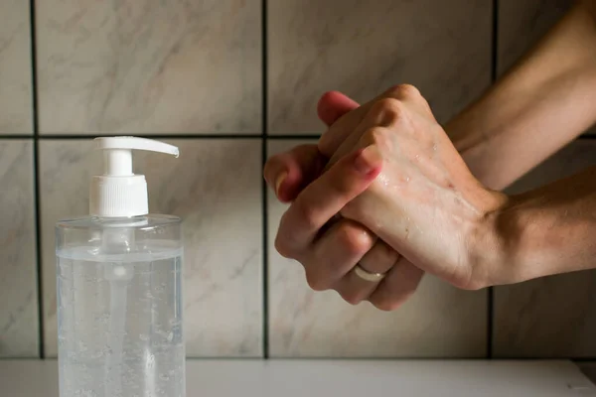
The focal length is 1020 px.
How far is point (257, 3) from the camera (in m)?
0.733
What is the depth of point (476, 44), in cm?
73.9
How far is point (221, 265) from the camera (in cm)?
75.3
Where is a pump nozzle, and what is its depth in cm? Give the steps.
Location: (122, 178)
Edge pixels: (106, 216), (138, 138)
Apparent size = sqrt((138 - 106)**2 + (216 - 138)**2) = 84 px
True size ~ 5.0 cm
Depth = focal length * true size / apparent size = 1020 * 5.0 / 84 = 60.7 cm
